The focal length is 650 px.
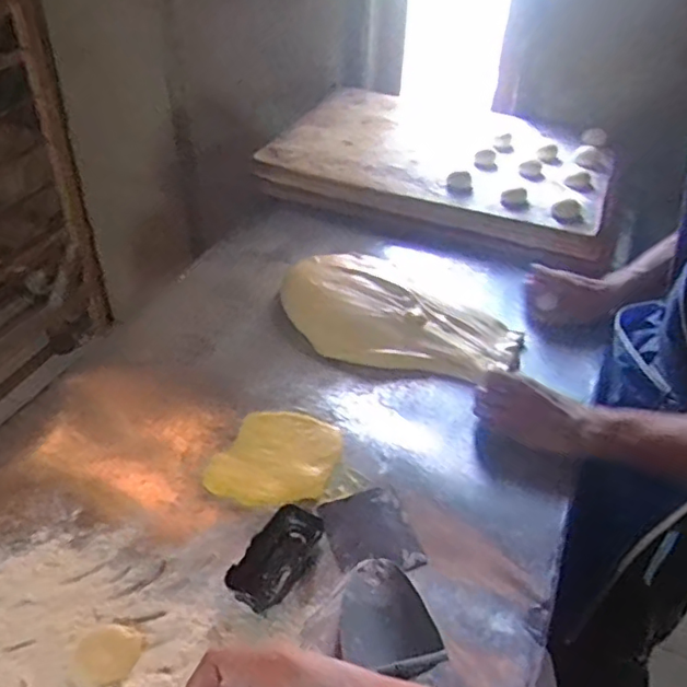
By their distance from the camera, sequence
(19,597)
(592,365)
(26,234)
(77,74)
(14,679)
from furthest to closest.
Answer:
(26,234) > (77,74) > (592,365) > (19,597) > (14,679)

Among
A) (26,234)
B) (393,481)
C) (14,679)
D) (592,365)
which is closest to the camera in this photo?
(14,679)

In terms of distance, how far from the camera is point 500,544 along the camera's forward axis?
0.676 meters

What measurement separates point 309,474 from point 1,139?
1.659m

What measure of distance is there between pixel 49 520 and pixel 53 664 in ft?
0.522

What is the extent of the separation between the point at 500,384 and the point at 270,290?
40.3 centimetres

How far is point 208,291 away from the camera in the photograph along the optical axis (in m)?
1.051

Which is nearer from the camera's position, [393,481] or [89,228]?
[393,481]

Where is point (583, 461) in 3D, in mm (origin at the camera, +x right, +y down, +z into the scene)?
(270, 132, 729)

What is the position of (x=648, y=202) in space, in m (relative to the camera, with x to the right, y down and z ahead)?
(0.551, -0.254, 1.175)

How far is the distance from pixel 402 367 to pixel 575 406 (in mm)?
235

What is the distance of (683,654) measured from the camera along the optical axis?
5.159 ft

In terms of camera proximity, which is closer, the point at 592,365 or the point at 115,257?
the point at 592,365

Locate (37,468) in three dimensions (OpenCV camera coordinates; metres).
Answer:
(-0.344, 0.141, 0.732)

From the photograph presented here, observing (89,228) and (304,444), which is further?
(89,228)

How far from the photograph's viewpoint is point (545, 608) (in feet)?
2.028

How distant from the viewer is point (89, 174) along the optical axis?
6.278ft

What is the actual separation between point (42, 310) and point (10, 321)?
10.1cm

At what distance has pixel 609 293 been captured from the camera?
3.220ft

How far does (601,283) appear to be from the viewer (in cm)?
99.5

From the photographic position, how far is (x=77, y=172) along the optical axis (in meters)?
1.914

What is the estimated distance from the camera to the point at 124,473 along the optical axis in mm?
731

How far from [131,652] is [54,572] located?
0.122 meters
